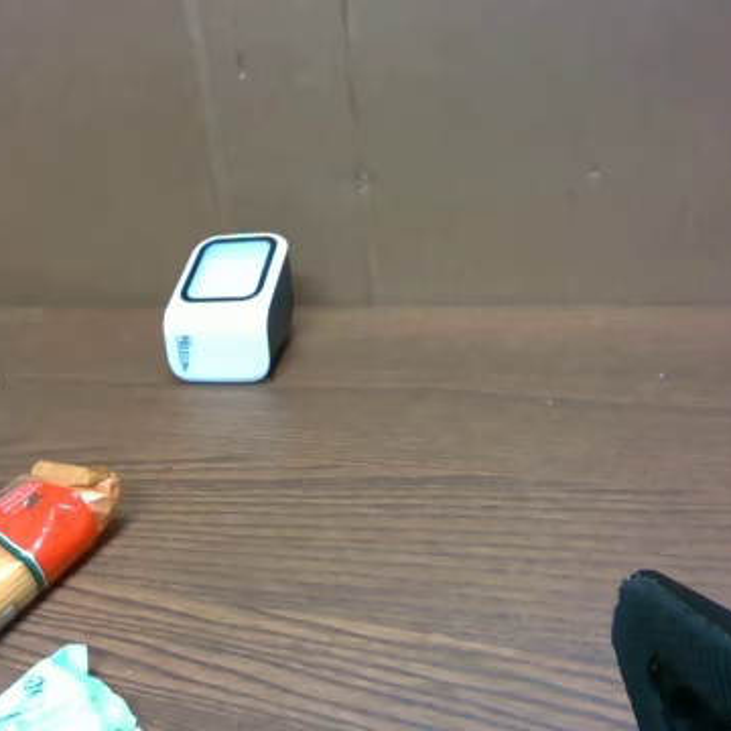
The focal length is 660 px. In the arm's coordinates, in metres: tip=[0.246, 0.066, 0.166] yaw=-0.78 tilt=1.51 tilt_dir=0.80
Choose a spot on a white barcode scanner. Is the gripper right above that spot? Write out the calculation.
White barcode scanner: pixel (228, 315)
Going straight down, the gripper lands: below the picture
Error right in the picture: about -0.073 m
Error up in the picture: about 0.408 m
Picture right, in the arm's axes = (cos(yaw), sin(yaw)) = (cos(-0.78), sin(-0.78)) = (0.711, -0.703)
Picture up, in the arm's axes = (-sin(yaw), cos(yaw)) = (0.703, 0.711)
Move = error right * picture right + error up * picture up = -0.073 * (0.711, -0.703) + 0.408 * (0.703, 0.711) = (0.235, 0.341) m
Goal = tip + move = (0.246, 0.066) + (0.235, 0.341) = (0.481, 0.407) m
Distance to move = sqrt(0.235^2 + 0.341^2) = 0.414 m
Lined up (within 0.02 m)? 0.414 >= 0.02, so no
